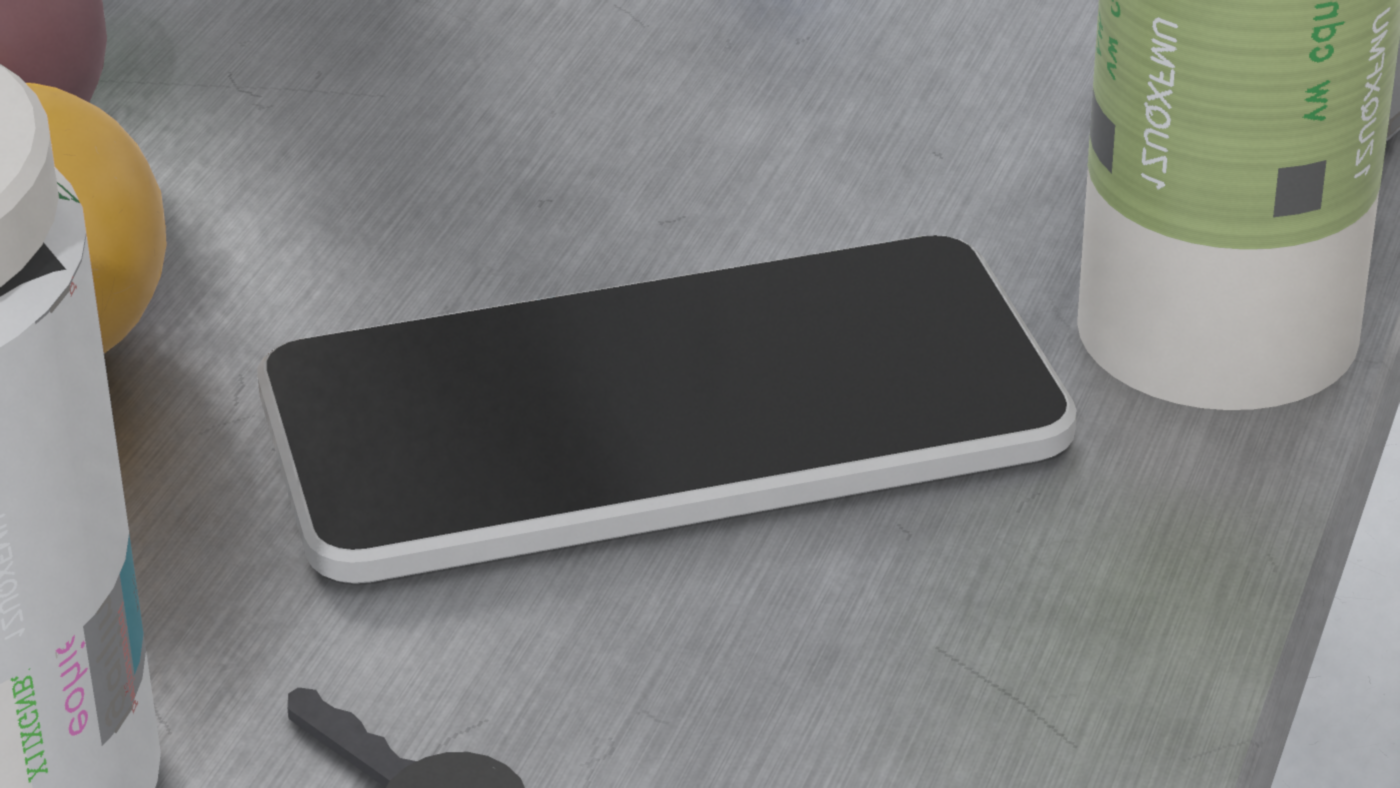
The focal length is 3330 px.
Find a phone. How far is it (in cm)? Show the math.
Position in the image: (654, 406)
Opposite edges: (281, 470), (1031, 334)
Size in pixels = √((1031 − 281)² + (470 − 334)²) = 762 px
Actual size ≈ 15.9 cm
Distance = focal length × actual size ÷ size in pixels = 3330 × 15.9 ÷ 762 = 69.5 cm
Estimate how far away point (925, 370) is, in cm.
68.8
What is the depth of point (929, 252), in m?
0.723
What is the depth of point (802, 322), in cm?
70.3
